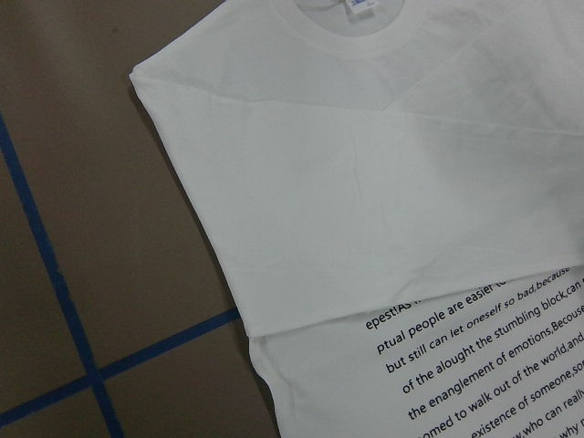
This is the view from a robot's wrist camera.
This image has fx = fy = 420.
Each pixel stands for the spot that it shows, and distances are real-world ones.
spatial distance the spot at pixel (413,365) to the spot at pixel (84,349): 0.283m
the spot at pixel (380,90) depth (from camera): 0.432m
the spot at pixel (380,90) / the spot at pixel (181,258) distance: 0.256m
